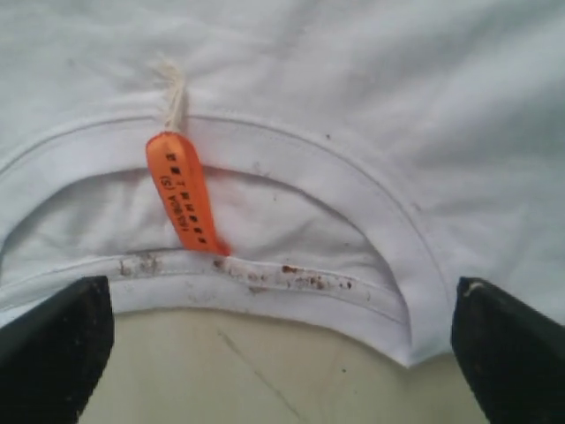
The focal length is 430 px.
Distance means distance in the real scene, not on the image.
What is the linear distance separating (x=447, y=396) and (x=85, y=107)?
180mm

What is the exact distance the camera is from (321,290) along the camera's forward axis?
6.60 inches

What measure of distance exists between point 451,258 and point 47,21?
16.5 centimetres

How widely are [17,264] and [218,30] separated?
119 millimetres

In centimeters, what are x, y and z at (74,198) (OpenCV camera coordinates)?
(-7.7, 0.2, 16.3)

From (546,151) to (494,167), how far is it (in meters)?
0.018

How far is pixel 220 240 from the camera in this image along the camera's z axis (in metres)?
0.161

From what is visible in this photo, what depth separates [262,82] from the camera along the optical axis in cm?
14.8

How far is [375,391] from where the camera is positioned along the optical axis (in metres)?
0.181

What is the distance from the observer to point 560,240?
16.2cm

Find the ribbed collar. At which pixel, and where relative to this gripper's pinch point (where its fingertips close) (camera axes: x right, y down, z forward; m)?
(292, 292), offset (0.003, 0.007, 0.049)

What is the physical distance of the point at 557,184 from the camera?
15.6cm

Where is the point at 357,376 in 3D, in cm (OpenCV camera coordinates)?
(3.2, 7.6, 18.0)

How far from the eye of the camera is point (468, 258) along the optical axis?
0.540 feet

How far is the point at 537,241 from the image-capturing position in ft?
0.531

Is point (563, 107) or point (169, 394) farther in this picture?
point (169, 394)
